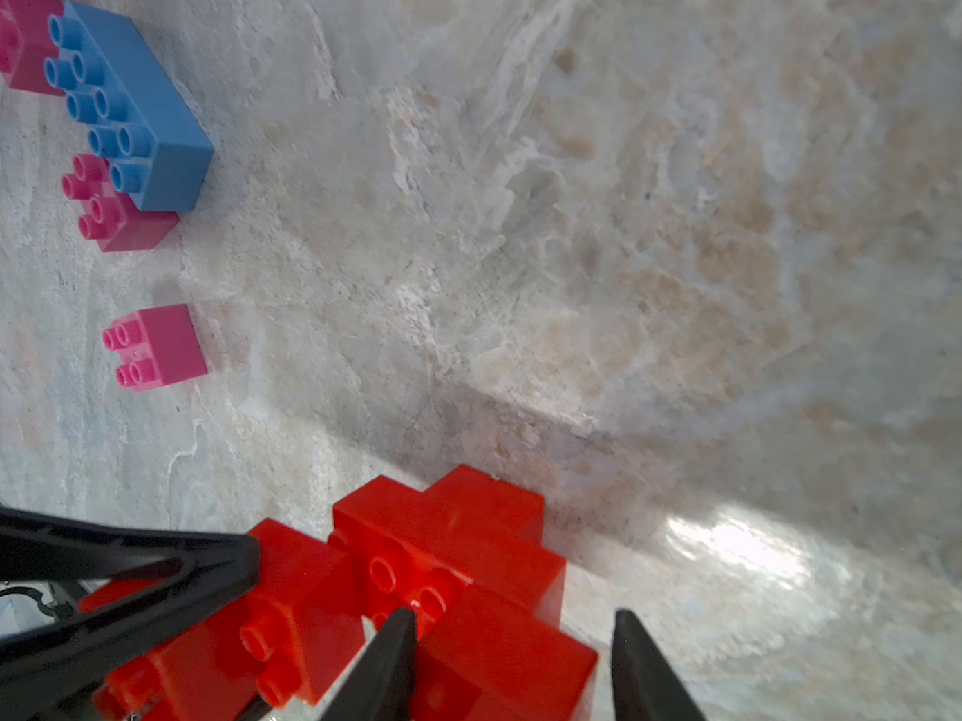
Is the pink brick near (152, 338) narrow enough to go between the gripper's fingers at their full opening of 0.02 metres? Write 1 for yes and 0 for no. 0
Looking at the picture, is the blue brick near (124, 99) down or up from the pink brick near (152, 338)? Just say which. Up.
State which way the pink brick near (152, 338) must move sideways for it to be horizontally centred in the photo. Right.
